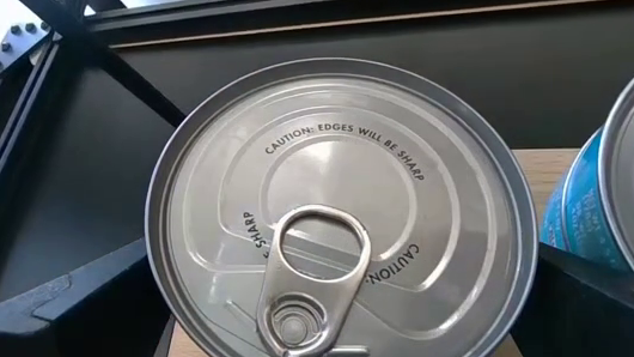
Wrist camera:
Would you say pixel (380, 221) sits under 5 in away from the camera?
Answer:
yes
How far does the camera sit from the silver-topped tin located at (343, 205)? Reply in plain English.
Answer:
The silver-topped tin located at (343, 205) appears at a camera distance of 3.5 in.
depth of pixel (500, 219)
Reply in plain English.
Answer:
Pixel (500, 219) appears at a camera distance of 3.4 in.
Tell me the distance from the camera to pixel (321, 264). Reply in plain English.
Answer:
In camera coordinates, pixel (321, 264) has a depth of 3.3 in.
